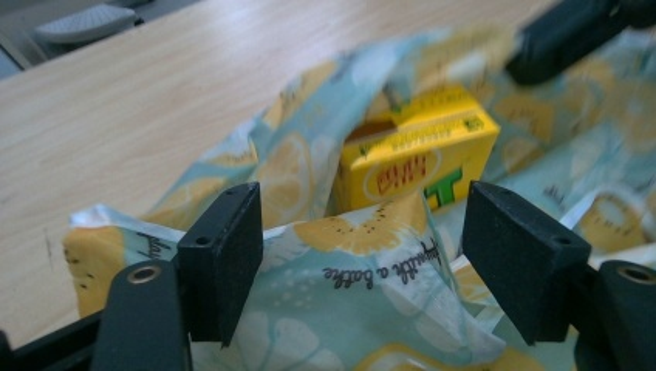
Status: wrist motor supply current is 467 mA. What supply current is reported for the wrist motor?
467 mA
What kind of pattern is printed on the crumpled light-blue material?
Fruit slices and lettering
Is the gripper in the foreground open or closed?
It is open.
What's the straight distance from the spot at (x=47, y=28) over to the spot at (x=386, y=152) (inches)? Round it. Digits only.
78
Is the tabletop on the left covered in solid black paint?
No, the tabletop has a light wood-grain appearance.
